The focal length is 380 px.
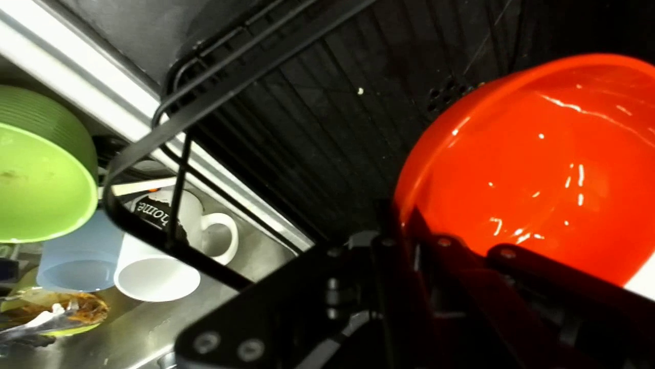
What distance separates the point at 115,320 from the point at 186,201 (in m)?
0.237

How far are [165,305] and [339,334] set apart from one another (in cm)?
45.6

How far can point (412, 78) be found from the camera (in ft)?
0.793

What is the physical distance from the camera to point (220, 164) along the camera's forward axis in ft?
0.730

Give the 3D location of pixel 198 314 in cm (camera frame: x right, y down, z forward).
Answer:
(-15.8, 15.9, 45.9)

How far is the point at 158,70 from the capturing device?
0.230 m

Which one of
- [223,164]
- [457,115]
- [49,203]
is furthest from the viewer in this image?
[49,203]

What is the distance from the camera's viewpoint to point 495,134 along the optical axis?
0.561 ft

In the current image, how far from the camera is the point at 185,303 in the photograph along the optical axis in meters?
0.480

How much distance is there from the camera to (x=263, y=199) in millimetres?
253

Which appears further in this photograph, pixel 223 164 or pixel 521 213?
pixel 223 164

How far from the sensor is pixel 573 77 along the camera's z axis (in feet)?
0.484

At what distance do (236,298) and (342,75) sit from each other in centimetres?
16.3

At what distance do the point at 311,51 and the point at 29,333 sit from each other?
53.7 centimetres

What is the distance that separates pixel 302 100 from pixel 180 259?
120 mm

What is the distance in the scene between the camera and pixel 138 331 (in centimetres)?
50.6

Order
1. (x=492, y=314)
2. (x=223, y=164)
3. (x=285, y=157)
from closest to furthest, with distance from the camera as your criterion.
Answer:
(x=492, y=314) → (x=223, y=164) → (x=285, y=157)

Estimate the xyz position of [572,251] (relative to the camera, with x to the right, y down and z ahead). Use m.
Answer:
(0.125, 0.034, 0.191)

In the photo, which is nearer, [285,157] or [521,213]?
[521,213]

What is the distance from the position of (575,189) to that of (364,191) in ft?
0.481

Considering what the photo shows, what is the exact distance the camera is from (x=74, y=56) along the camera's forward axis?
0.208 m

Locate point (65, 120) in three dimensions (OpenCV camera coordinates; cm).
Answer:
(-22.5, -5.5, 32.2)

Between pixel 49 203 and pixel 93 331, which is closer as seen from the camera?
pixel 49 203
